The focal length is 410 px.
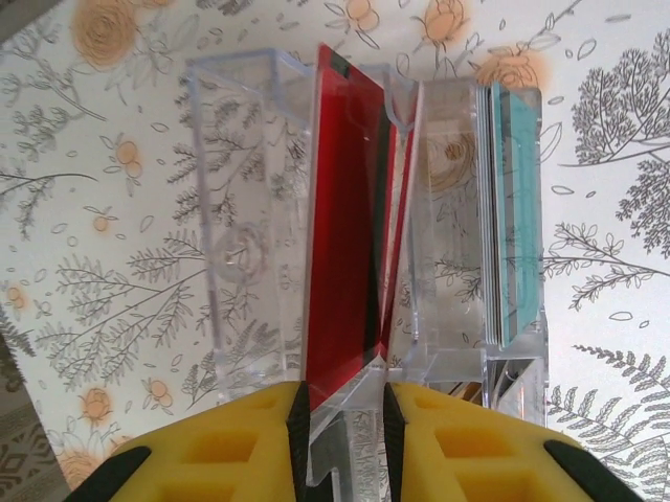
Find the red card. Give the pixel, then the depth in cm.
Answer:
(345, 241), 11.1 cm

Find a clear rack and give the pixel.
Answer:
(242, 209)

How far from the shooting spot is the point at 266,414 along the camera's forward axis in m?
0.07

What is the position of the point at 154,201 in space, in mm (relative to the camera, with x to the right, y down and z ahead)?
(-98, -27, 217)

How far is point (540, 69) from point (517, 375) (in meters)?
0.12

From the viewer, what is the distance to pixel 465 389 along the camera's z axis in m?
0.14

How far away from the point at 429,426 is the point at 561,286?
13.6 centimetres

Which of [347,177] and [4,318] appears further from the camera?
[4,318]

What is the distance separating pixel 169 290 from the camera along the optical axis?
8.67 inches

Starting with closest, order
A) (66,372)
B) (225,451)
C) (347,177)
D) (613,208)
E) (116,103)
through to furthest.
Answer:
1. (225,451)
2. (347,177)
3. (613,208)
4. (116,103)
5. (66,372)

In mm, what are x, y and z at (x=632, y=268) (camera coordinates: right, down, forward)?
(124, 7, 170)

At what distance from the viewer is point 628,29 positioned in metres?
0.16

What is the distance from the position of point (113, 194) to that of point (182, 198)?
4.3 cm

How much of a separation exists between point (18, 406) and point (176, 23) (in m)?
0.30

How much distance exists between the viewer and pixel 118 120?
0.711 feet

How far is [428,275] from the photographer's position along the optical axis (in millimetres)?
187

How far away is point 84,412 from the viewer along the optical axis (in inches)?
9.54

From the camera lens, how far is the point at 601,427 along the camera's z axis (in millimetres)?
179

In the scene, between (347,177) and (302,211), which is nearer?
(347,177)
